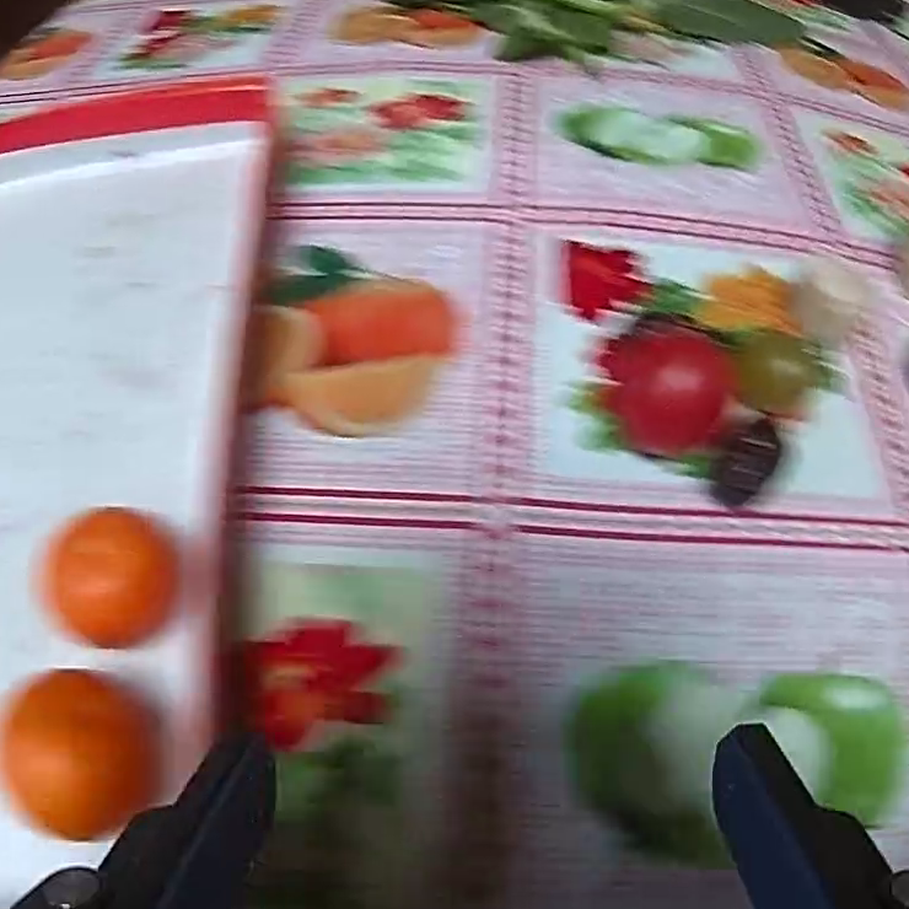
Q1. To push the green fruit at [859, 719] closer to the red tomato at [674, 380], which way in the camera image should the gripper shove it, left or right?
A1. left

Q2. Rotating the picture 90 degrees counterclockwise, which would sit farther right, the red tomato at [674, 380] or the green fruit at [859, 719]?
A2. the green fruit

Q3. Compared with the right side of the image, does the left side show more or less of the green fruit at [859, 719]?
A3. less

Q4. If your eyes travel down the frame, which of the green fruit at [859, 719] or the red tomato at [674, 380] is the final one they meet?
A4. the green fruit

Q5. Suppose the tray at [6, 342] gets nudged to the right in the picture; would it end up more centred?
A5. yes

